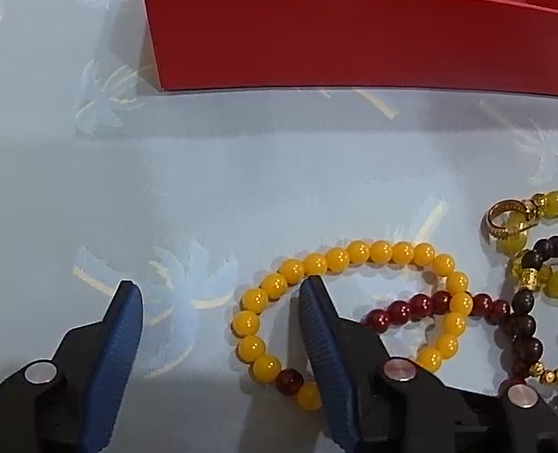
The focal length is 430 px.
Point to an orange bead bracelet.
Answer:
(347, 256)

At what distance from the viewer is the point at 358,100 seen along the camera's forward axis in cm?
17.0

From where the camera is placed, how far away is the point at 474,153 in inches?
6.42

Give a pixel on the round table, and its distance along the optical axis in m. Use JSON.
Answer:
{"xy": [6, 144], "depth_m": 0.146}

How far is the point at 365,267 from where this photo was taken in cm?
13.7

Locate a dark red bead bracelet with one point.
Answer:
(420, 306)

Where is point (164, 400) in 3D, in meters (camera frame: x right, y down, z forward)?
(-0.030, 0.050, 0.112)

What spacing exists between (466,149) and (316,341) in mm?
109

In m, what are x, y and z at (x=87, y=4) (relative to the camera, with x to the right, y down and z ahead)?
(-0.101, -0.119, 0.193)

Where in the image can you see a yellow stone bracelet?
[547,214]

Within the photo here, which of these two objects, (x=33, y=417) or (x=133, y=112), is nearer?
(x=33, y=417)

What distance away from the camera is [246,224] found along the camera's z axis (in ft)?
0.459

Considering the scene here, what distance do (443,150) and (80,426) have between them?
0.506ft

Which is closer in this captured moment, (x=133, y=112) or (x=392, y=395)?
(x=392, y=395)

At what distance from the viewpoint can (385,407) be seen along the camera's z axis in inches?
2.85

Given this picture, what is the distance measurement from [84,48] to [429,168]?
162mm

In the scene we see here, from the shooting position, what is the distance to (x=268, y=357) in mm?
119

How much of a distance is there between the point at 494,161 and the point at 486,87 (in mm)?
40

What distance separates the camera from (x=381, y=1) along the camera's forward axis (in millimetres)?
133

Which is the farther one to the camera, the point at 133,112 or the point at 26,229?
the point at 133,112

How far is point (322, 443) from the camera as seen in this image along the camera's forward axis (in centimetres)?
11.1

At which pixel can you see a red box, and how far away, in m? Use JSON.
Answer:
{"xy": [385, 31], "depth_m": 0.146}
